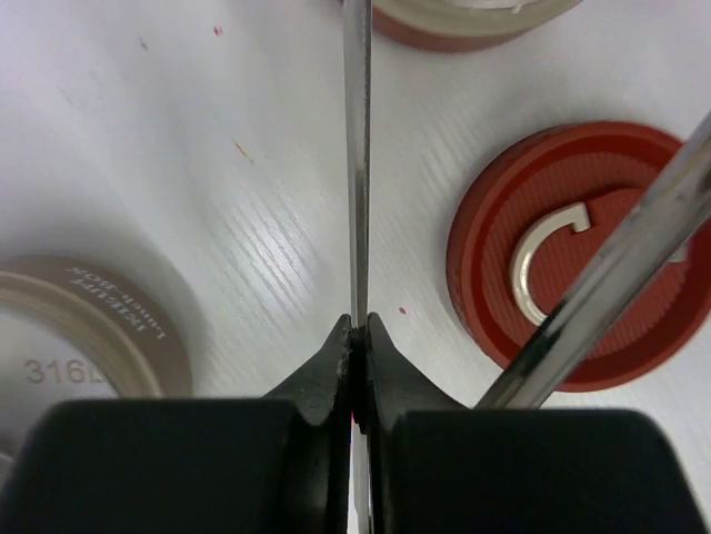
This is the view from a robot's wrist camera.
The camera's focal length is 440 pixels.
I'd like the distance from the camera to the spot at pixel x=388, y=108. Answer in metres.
About 0.177m from the camera.
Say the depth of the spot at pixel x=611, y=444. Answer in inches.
It's about 1.3in away.
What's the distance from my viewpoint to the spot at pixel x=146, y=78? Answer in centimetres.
17.0cm, roughly.
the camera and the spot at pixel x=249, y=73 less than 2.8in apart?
No.
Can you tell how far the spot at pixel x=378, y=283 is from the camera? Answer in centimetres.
The camera is 19.5cm from the spot at pixel x=378, y=283.
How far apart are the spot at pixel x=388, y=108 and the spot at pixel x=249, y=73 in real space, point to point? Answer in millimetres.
About 57mm.
